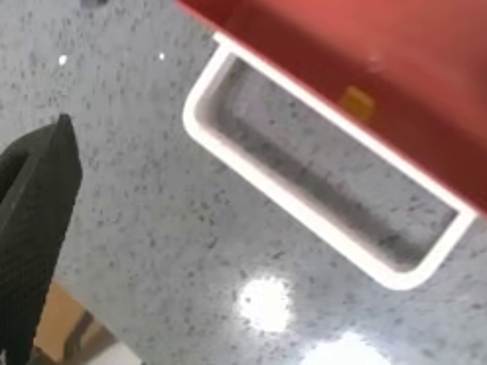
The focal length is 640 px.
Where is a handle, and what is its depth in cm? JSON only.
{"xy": [306, 208], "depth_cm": 31.3}
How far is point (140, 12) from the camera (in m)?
0.379
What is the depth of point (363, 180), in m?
0.335
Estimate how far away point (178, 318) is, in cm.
36.4
